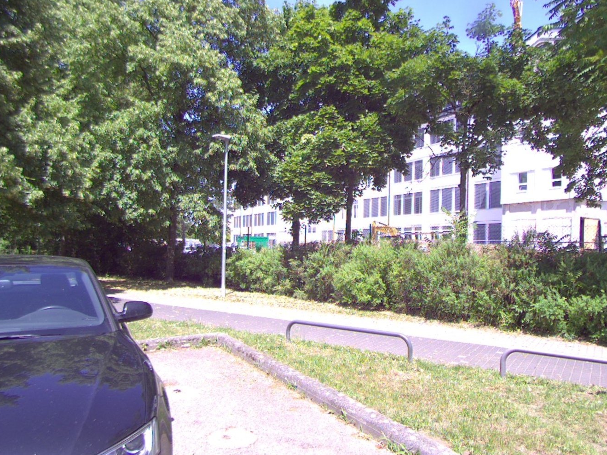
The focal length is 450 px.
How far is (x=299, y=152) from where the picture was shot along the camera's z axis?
13.0 m

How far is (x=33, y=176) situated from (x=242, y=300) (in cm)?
571

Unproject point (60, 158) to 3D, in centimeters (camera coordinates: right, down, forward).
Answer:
(-544, -148, 1019)

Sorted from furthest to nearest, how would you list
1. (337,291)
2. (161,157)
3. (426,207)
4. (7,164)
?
(426,207) > (161,157) > (337,291) > (7,164)

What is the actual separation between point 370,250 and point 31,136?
8.04 metres

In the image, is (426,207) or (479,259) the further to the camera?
(426,207)

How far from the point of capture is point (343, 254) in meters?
12.9

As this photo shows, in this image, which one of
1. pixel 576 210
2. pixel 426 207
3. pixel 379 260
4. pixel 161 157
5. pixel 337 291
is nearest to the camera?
pixel 379 260

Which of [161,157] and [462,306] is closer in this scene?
[462,306]

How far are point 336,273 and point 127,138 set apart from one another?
7.44 m

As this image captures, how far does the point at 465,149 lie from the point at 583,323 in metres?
4.88

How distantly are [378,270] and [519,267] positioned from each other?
3.24 meters

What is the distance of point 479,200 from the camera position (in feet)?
162

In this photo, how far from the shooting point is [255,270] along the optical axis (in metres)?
14.2

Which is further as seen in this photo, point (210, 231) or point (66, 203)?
point (210, 231)

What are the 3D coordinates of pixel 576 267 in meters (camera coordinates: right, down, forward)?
(5.14, 0.72, 8.52)

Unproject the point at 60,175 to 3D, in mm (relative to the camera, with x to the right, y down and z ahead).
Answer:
(-5594, -1148, 10463)

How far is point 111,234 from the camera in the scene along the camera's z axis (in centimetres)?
2352

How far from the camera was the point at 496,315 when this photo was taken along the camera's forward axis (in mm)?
9841

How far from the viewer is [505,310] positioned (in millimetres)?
9021

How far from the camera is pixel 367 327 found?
8260 millimetres

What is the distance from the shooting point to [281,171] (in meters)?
12.9

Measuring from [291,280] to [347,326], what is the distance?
5.14 m
